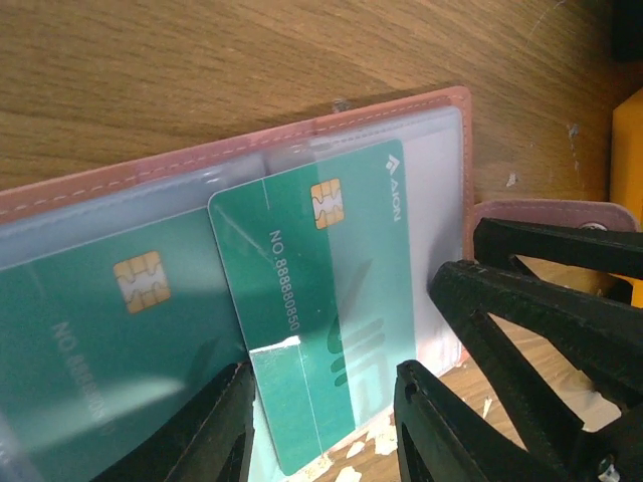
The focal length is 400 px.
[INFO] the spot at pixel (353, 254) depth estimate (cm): 10.4
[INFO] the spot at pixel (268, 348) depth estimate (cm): 9.6
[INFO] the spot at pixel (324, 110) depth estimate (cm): 9.8
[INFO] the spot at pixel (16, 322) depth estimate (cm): 6.4
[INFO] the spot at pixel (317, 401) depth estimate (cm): 11.1
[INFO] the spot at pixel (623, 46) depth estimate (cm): 16.2
